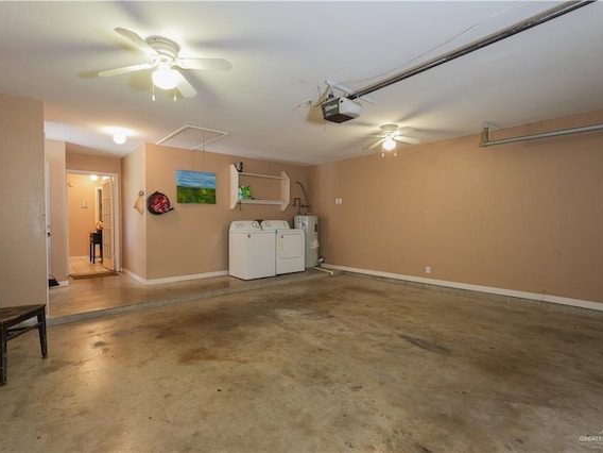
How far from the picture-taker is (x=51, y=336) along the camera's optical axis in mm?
3130

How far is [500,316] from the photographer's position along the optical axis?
149 inches

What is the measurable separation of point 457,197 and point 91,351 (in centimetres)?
526

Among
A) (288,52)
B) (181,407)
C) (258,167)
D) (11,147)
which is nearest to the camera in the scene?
(181,407)

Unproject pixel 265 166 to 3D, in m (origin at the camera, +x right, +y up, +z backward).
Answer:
(-0.79, 1.33, -6.72)

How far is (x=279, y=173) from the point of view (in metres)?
6.95

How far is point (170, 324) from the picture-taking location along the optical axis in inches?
137

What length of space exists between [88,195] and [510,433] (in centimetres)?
961

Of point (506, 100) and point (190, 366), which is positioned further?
point (506, 100)

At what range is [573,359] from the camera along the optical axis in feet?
8.69

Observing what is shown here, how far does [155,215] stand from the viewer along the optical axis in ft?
17.2

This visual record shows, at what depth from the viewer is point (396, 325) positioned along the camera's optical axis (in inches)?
137

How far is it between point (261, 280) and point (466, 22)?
182 inches

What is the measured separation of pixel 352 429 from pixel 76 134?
213 inches

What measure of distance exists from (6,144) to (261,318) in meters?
3.33

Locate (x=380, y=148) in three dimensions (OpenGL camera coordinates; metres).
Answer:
(1.47, 1.45, -5.63)

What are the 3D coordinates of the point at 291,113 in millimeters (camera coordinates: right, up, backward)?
(-124, 1413, -3785)

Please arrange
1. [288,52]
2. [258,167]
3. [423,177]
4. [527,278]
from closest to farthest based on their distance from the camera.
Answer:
[288,52] → [527,278] → [423,177] → [258,167]

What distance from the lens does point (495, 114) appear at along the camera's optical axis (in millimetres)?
3865

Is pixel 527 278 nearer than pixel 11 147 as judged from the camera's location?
No

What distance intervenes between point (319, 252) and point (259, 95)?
175 inches

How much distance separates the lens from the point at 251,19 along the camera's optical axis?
2.03 meters
